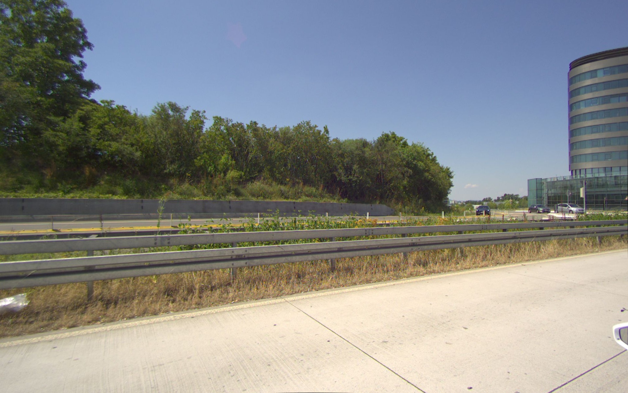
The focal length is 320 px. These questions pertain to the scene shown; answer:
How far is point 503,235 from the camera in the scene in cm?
894

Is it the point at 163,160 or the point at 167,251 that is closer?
the point at 167,251

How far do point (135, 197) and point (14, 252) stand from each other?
50.4 ft

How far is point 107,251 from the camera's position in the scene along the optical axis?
18.8ft

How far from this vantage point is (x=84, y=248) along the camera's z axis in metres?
4.43

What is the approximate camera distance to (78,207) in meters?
16.5

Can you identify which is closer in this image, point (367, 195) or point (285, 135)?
point (285, 135)

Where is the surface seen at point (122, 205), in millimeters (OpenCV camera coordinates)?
(-10592, 360, 17572)

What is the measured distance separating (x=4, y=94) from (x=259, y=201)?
579 inches

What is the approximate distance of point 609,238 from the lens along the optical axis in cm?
1228

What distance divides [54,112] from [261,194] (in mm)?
13068

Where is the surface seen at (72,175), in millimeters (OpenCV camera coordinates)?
(-13668, -1248, 18043)

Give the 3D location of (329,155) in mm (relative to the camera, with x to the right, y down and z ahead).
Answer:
(1186, -3756, 29268)

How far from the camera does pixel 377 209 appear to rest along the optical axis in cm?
3181

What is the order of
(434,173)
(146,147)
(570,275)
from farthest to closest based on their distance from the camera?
1. (434,173)
2. (146,147)
3. (570,275)

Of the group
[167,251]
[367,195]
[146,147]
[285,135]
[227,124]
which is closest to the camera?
[167,251]

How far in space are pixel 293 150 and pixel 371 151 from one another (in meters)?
8.49

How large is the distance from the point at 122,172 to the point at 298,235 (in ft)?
59.5

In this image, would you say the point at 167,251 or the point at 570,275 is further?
the point at 570,275

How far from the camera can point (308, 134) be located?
3003 centimetres

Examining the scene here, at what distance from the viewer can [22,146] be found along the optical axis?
17571mm

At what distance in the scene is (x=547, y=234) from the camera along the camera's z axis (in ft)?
32.6

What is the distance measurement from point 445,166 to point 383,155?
46.5 m
